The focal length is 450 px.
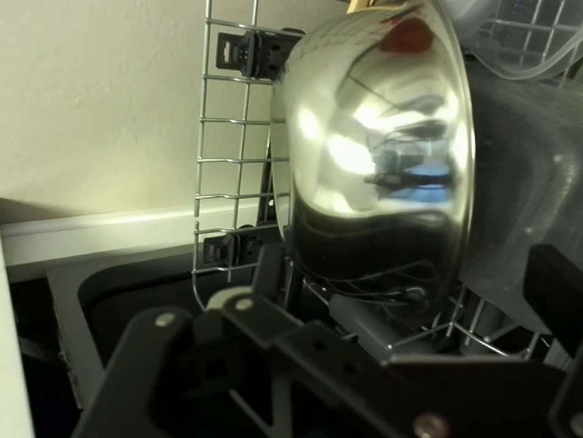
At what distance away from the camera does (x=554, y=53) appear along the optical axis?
0.273m

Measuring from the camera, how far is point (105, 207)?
545 mm

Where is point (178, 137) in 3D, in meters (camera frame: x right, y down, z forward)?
(-0.135, -0.098, 0.548)

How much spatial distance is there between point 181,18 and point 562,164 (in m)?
0.421

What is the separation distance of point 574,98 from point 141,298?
408mm

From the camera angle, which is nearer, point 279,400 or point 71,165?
point 279,400

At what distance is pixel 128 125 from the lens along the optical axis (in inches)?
20.46

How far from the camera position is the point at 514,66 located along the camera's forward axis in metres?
0.278

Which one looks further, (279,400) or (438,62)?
(438,62)

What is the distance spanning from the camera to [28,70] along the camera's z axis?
0.461 meters

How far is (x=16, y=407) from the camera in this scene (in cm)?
27.6

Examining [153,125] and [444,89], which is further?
[153,125]

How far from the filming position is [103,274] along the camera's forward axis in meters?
0.464

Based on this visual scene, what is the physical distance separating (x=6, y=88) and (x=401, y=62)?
1.336 feet

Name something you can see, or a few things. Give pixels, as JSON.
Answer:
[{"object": "similar silver dome", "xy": [376, 152]}]

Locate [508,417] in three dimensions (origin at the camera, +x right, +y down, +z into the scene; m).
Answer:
(0.039, 0.036, 0.078)

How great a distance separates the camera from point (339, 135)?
0.253 metres

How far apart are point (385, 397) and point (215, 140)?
1.719ft
